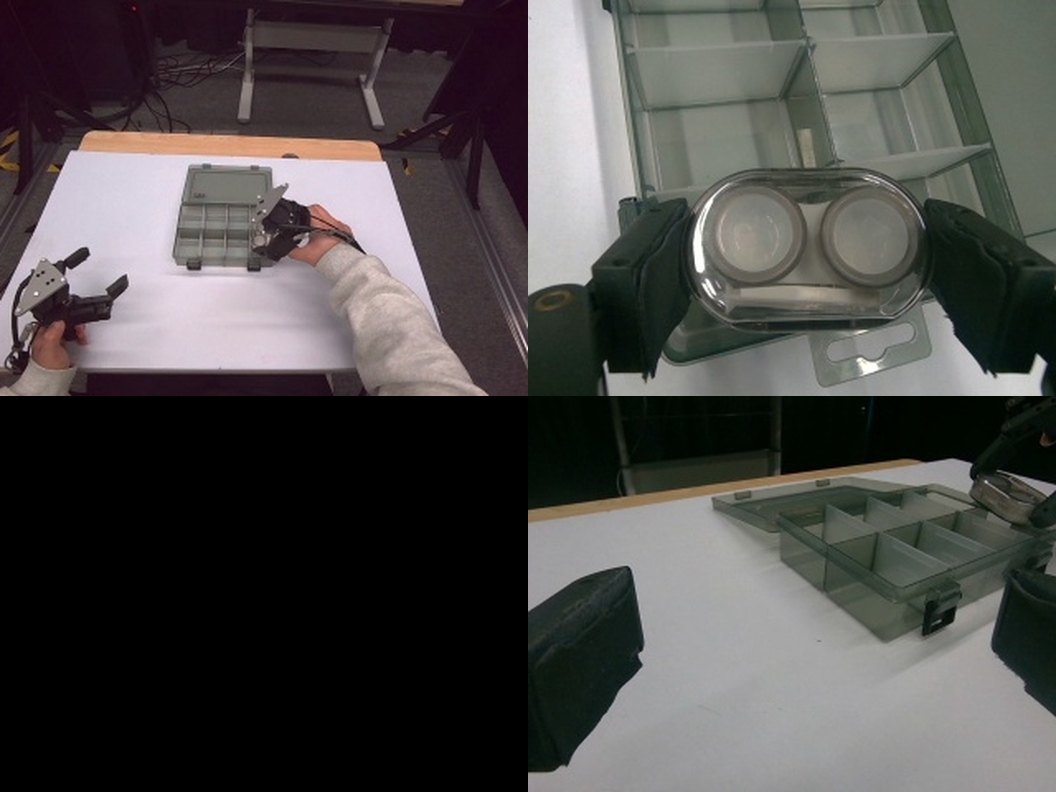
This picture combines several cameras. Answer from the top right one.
<question>what is distance of the point at <793, 359> to the camera
Give it in inches.</question>
<answer>Estimated at 5.7in.</answer>
<question>The point at <1043, 170> or the point at <974, 183>, which one's closer?</question>
<answer>The point at <974, 183> is in front.</answer>
<question>Along the viewing direction, how far away is the point at <1047, 302>, in inches?</question>
<answer>It's 2.5in away.</answer>
<question>3in: is the point at <946, 114> farther than that from the camera?</question>
<answer>yes</answer>
<question>For the log: distance between the point at <793, 359> and the point at <974, 183>, in inches?</question>
<answer>Roughly 4.4in.</answer>
<question>Let me know the depth of the point at <560, 269>. Give it in inches.</question>
<answer>I'd say 5.1in.</answer>
<question>Along the viewing direction, how far away is the point at <812, 161>, in inches?</question>
<answer>Maybe 6.0in.</answer>
